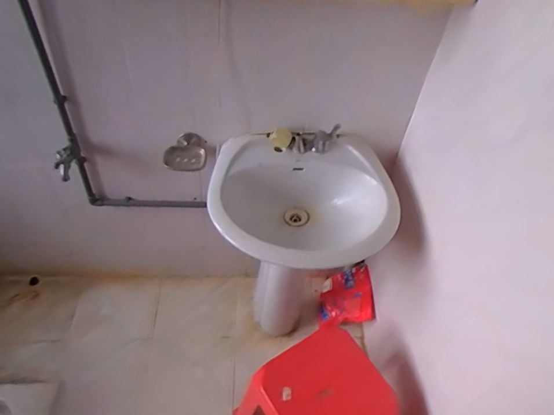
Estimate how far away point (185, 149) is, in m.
1.129
